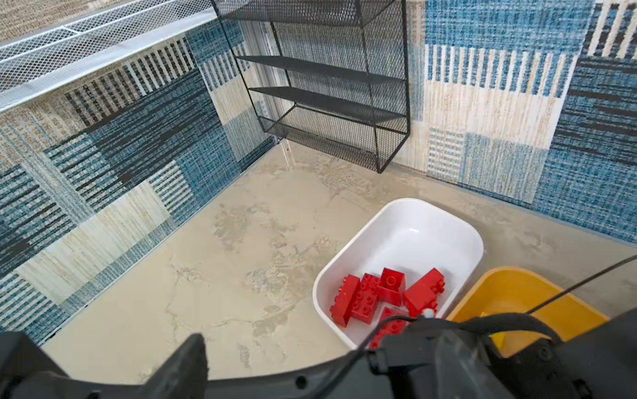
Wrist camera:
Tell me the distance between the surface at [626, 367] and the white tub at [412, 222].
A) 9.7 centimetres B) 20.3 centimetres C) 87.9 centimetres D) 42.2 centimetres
D)
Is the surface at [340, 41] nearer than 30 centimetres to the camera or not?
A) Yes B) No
B)
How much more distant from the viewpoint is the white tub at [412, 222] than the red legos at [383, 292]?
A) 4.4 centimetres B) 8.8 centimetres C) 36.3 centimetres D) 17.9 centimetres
B)
